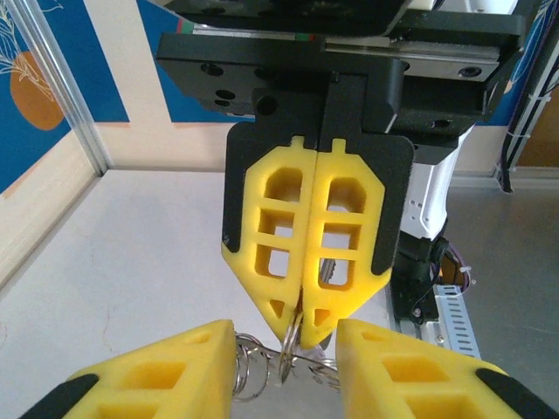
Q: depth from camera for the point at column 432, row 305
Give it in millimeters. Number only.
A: 566
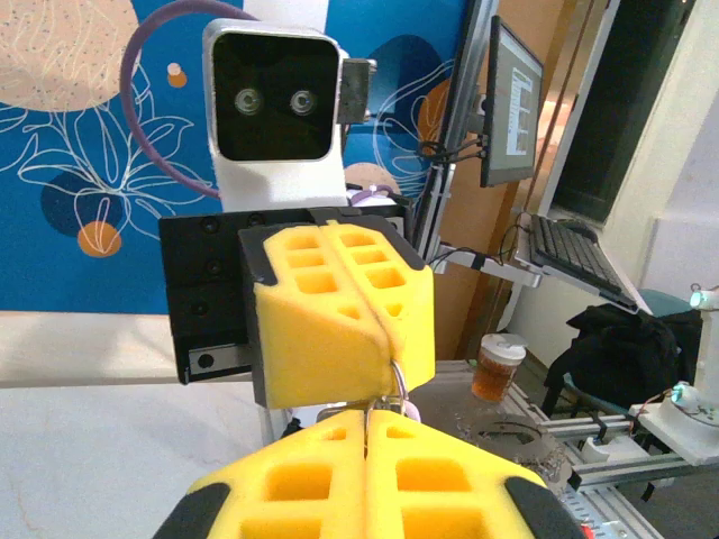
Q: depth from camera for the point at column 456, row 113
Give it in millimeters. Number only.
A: 771
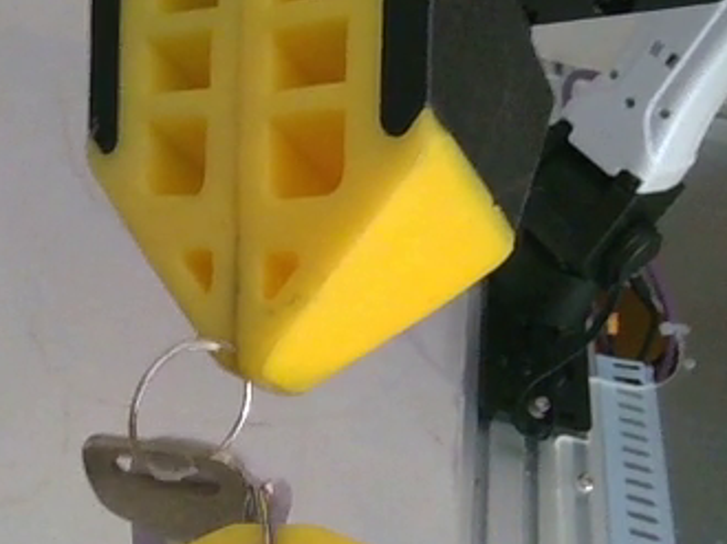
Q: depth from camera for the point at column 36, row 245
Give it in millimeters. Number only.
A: 542
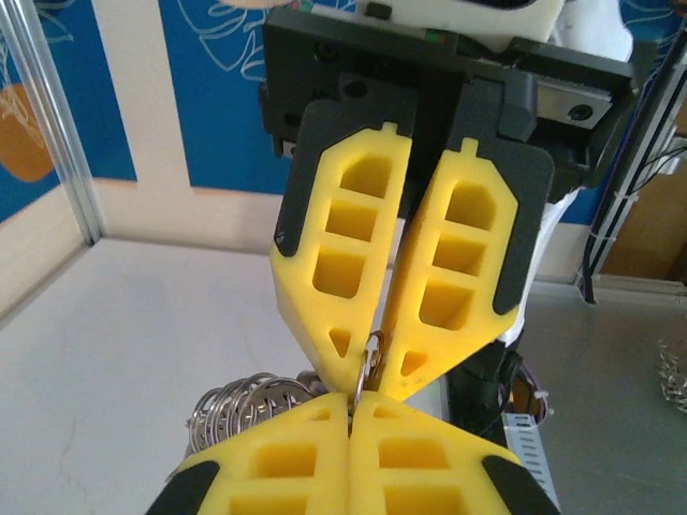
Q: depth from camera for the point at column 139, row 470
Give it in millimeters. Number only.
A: 504
